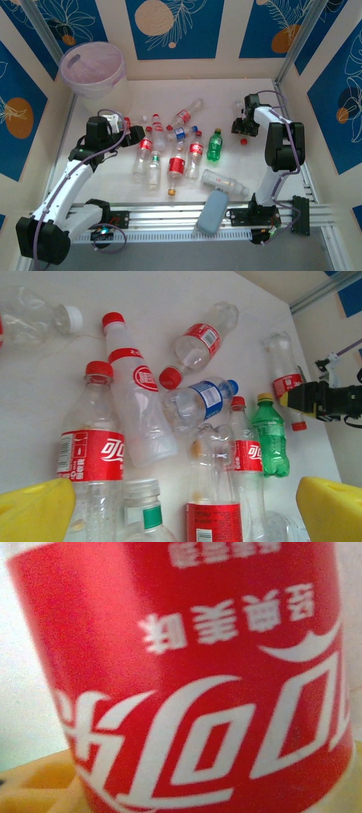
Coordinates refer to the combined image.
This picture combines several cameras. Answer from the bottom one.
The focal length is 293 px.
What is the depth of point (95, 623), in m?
0.038
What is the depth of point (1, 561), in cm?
9.8
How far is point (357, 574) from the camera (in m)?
0.089
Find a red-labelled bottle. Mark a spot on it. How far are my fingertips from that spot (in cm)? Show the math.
Where the fingertips would meet: at (226, 750), depth ~ 9.4 cm
Red-labelled bottle: at (194, 668), depth ~ 3.8 cm
Forward = object depth - fingertip depth = 3.8 - 9.4 = -5.6 cm
Right of the fingertips ~ -0.5 cm
Down from the fingertips ~ -3.1 cm
Total distance = sqrt(forward**2 + right**2 + down**2) = sqrt((-5.6)**2 + (-0.5)**2 + (-3.1)**2) = 6.4 cm
